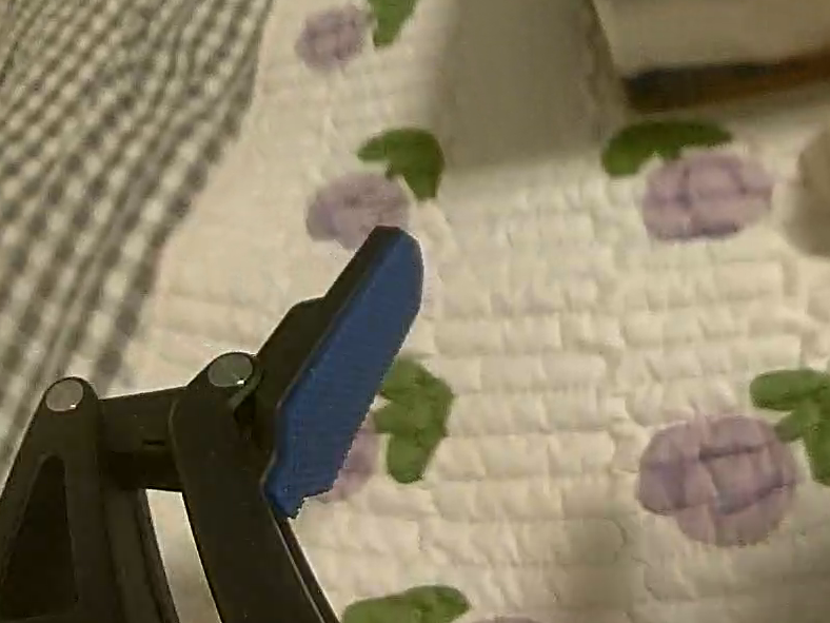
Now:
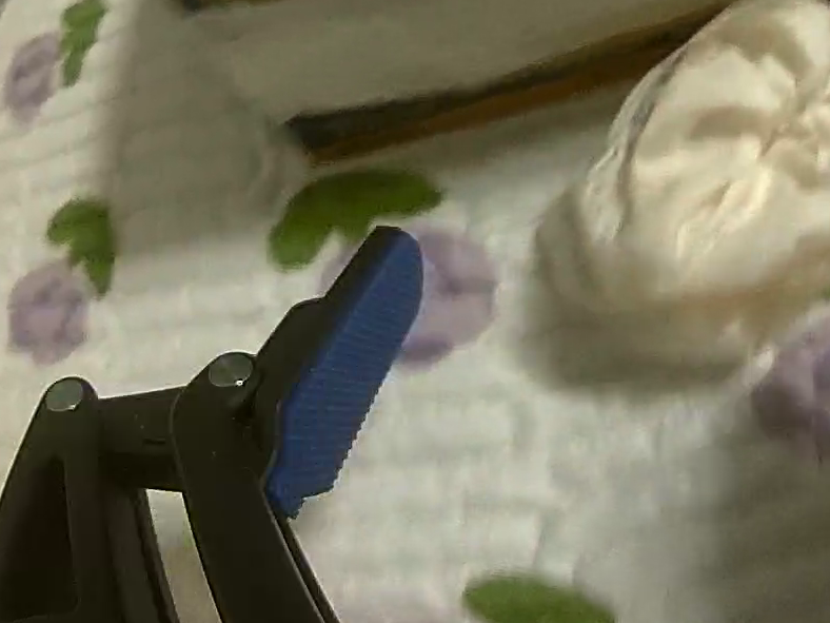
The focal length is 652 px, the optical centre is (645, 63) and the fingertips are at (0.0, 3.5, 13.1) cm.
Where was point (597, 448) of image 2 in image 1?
out of view
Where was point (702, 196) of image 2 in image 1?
out of view
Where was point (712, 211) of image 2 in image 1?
out of view
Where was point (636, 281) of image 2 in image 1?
out of view
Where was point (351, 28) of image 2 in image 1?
[712, 8]
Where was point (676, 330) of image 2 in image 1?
out of view
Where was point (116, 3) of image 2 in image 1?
out of view
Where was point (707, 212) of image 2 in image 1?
out of view
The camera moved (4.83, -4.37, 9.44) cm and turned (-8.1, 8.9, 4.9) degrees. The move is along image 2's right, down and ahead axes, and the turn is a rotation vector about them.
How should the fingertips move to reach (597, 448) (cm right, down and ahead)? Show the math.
In image 1: out of view, so can't triangulate
Depth by eye: about 12.4 cm
Right of the camera: about -1.0 cm
Down from the camera: about 8.4 cm
Offset = (right, down, depth) - fingertips = (-1.0, 8.4, 12.4) - (0.0, 3.5, 13.1) = (-1.0, 4.9, -0.7) cm
Would closing now pinch that exact spot? no
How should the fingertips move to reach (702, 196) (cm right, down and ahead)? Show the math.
In image 1: out of view, so can't triangulate
Depth by eye: about 12.6 cm
Right of the camera = (x - centre x) * depth / focal length = (702 - 645) * 12.6 / 652 = 1.1 cm
Down from the camera = (y - centre y) * depth / focal length = (196 - 63) * 12.6 / 652 = 2.6 cm
Offset = (right, down, depth) - fingertips = (1.1, 2.6, 12.6) - (0.0, 3.5, 13.1) = (1.1, -0.9, -0.5) cm
Would closing now pinch that exact spot? yes
